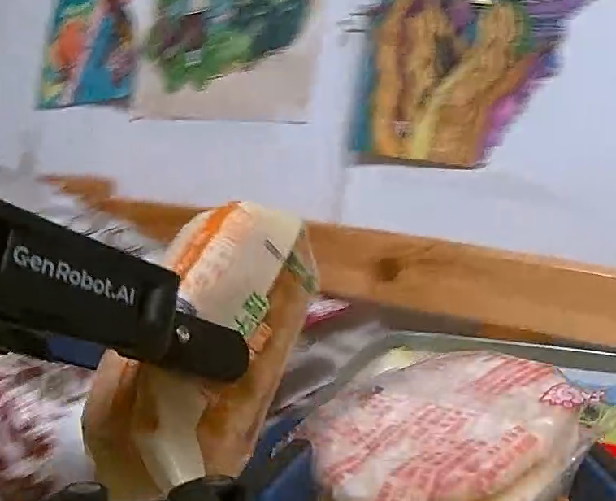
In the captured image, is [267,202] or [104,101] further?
[104,101]

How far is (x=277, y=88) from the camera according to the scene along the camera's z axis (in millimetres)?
610

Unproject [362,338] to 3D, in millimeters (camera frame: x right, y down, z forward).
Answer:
(42, 69, 468)

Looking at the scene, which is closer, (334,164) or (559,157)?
(559,157)

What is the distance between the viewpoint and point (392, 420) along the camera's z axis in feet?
0.435

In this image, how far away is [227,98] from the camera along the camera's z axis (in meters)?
0.644

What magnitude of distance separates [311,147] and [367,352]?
0.229m

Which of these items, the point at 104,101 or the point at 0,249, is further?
the point at 104,101

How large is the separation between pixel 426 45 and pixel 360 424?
459mm

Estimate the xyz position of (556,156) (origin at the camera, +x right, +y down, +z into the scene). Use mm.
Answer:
(203, -81, 468)

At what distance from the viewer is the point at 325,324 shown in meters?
0.472

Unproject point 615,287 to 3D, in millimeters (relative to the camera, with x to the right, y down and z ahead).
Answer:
(214, 24, 383)

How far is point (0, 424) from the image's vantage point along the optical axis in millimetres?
310

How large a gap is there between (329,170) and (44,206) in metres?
0.269

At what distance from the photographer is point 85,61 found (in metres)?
0.783

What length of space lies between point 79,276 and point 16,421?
0.239 metres

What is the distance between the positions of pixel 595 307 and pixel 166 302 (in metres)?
0.342

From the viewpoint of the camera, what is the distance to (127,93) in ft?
2.394

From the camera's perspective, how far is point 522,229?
1.595 feet

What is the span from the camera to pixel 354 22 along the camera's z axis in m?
0.560

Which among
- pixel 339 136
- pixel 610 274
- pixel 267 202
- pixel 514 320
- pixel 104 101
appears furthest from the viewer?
pixel 104 101

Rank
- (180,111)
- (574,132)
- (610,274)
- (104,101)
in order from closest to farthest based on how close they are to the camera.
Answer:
(610,274)
(574,132)
(180,111)
(104,101)
